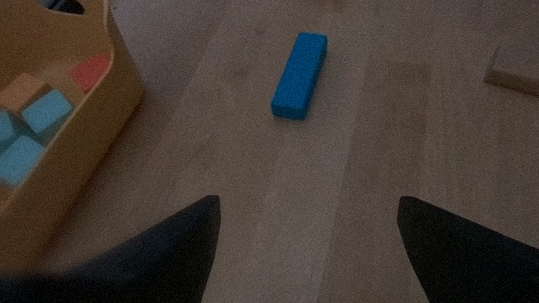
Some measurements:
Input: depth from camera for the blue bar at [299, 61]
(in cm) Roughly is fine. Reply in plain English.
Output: The scene depth at the blue bar at [299, 61] is 24 centimetres.
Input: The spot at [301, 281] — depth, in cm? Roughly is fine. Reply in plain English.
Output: The depth of the spot at [301, 281] is 18 centimetres.
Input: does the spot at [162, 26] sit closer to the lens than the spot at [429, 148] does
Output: no
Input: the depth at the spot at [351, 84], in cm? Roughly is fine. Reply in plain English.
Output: The photo places the spot at [351, 84] at a depth of 24 centimetres.
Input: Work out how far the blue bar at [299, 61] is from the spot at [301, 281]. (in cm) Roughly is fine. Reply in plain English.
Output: Measured in 3D, the distance from the blue bar at [299, 61] to the spot at [301, 281] is 16 centimetres.
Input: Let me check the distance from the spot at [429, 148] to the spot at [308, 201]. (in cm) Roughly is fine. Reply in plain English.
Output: The distance from the spot at [429, 148] to the spot at [308, 201] is 9 centimetres.
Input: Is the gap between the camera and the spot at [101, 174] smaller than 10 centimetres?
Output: no
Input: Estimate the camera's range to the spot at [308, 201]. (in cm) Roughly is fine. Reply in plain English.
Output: The spot at [308, 201] is at a depth of 20 centimetres.
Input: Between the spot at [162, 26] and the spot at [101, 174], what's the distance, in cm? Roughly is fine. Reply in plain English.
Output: The 3D distance between the spot at [162, 26] and the spot at [101, 174] comes to 16 centimetres.
